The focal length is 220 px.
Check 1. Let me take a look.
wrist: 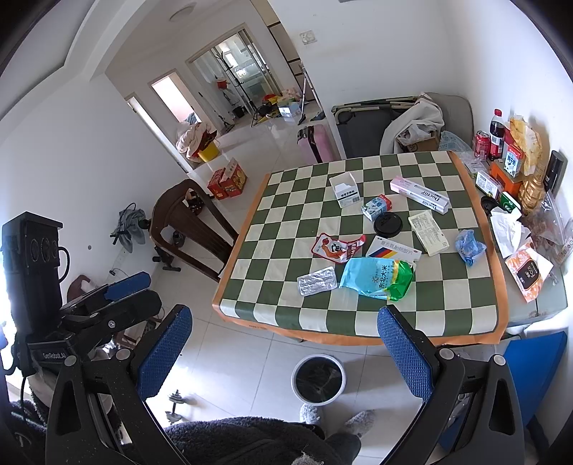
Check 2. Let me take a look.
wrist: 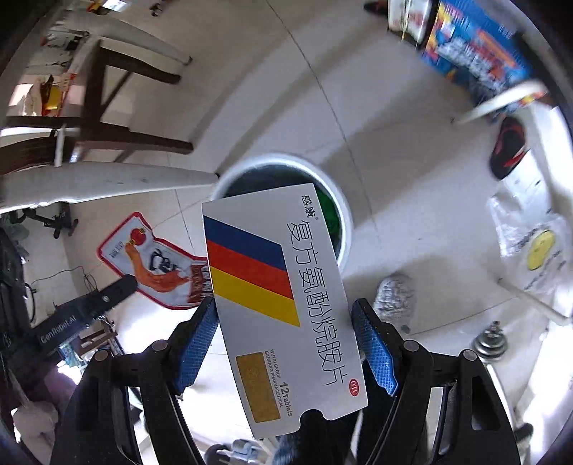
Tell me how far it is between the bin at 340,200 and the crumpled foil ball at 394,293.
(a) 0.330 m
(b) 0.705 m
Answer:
(a) 0.330 m
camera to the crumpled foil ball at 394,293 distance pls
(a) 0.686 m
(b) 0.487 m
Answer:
(b) 0.487 m
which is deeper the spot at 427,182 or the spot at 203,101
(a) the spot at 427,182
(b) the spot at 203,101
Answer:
(b) the spot at 203,101
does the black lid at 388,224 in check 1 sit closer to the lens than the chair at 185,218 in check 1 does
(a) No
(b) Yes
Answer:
(b) Yes
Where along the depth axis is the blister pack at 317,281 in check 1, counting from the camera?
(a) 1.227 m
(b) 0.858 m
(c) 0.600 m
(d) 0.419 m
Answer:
(c) 0.600 m
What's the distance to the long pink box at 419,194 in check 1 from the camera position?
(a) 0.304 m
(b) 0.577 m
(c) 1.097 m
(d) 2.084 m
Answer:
(b) 0.577 m
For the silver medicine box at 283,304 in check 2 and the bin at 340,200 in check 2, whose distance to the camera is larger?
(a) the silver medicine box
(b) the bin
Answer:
(b) the bin
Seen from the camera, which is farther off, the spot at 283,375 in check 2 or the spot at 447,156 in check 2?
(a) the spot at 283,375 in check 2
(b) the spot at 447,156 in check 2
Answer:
(b) the spot at 447,156 in check 2
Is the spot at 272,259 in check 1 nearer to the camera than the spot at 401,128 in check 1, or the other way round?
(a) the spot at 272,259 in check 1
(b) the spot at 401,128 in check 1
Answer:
(a) the spot at 272,259 in check 1
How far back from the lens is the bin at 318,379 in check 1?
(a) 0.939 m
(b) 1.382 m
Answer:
(a) 0.939 m
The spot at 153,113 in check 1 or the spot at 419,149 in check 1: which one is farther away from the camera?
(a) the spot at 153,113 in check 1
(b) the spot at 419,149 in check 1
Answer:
(a) the spot at 153,113 in check 1
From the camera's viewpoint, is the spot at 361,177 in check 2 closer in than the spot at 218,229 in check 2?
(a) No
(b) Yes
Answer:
(a) No
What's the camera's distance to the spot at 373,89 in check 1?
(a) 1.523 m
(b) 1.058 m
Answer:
(b) 1.058 m
